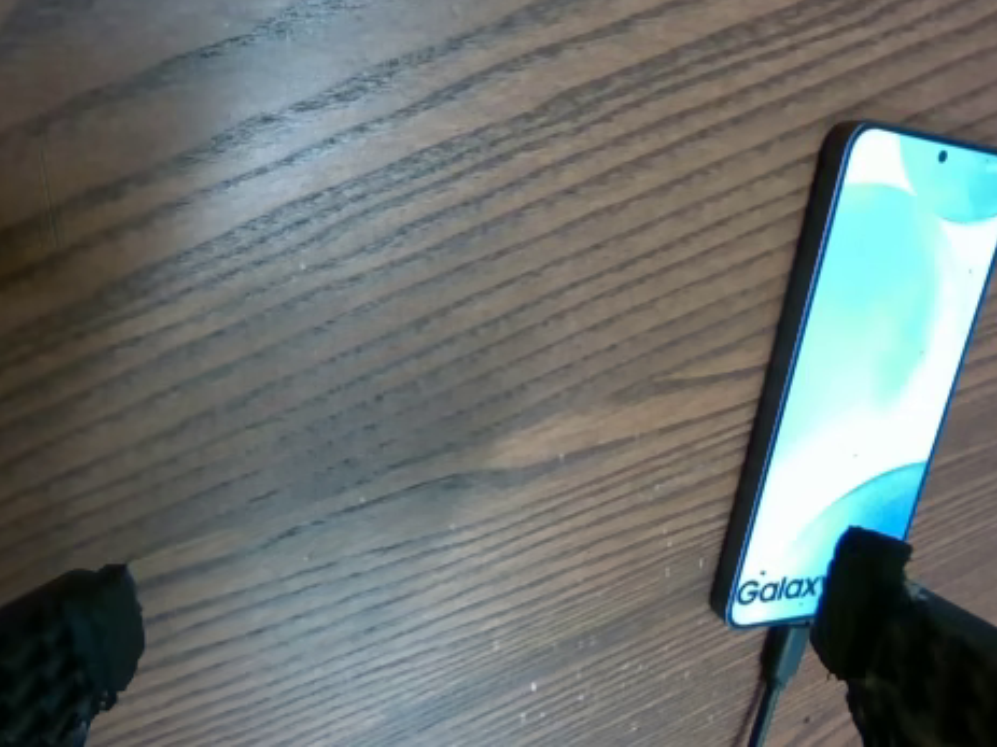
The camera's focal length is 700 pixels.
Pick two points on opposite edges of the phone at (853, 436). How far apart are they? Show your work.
Actual size ~ 15.6 cm
Endpoints: (808, 619), (928, 134)
Size in pixels = sqrt((928 - 808)**2 + (619 - 134)**2) = 500 px
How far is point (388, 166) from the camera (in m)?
0.15
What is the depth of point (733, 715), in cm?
24.8
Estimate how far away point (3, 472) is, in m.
0.14
